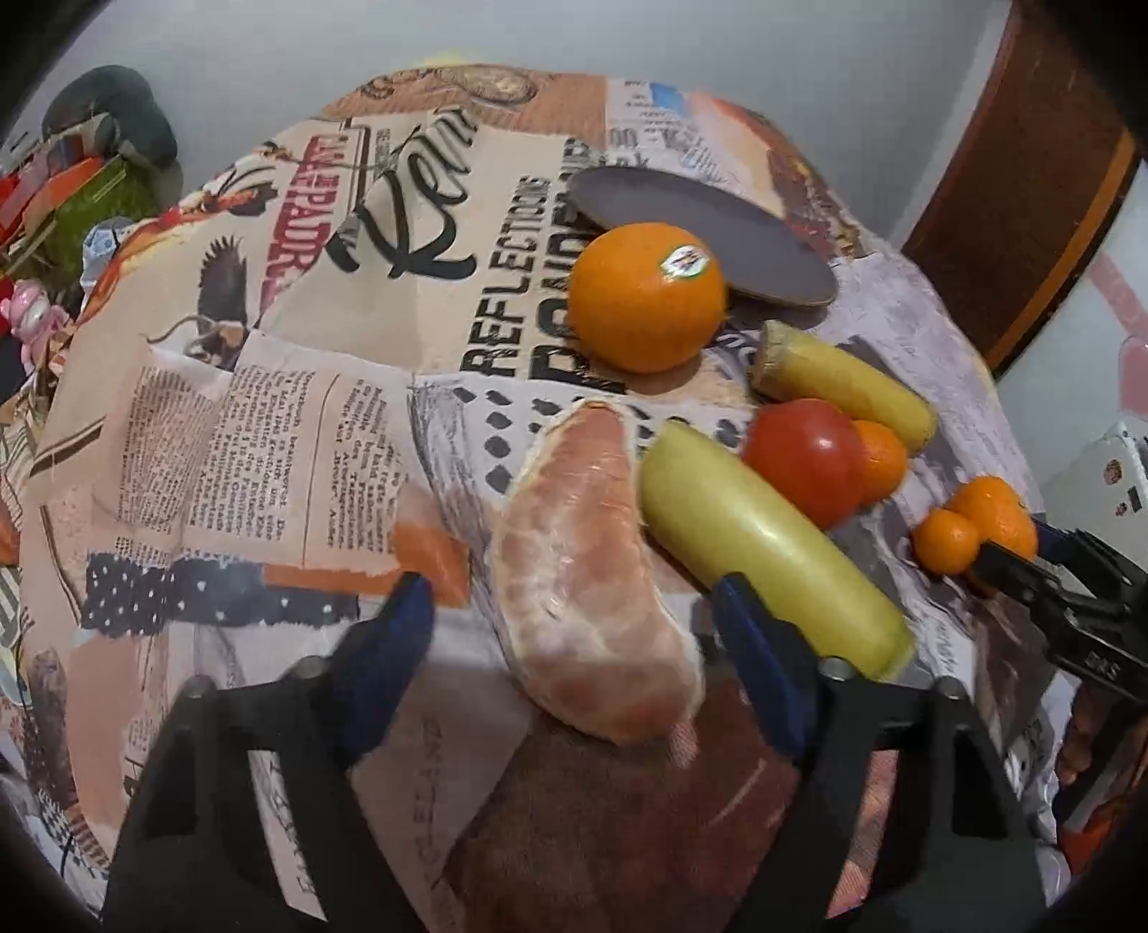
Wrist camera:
[request] If columns are counted from the image's right edge, is the tomato near (803, 445)'s column number minus the peeled pink citrus segment near (595, 649)'s negative or positive?
[reply] Negative
[request] Suppose a robot labels objects in order along a horizontal pass, and the peeled pink citrus segment near (595, 649) gets an earlier label than the tomato near (803, 445). Did it start at the left or right?
[reply] Left
[request] If the robot shifts sideways to the camera's left, does it go away from or toward the plate near (763, 260)?
[reply] Away from
[request] If only the left half of the picture were blacked out, would the plate near (763, 260) be mostly blacked out too?
[reply] No
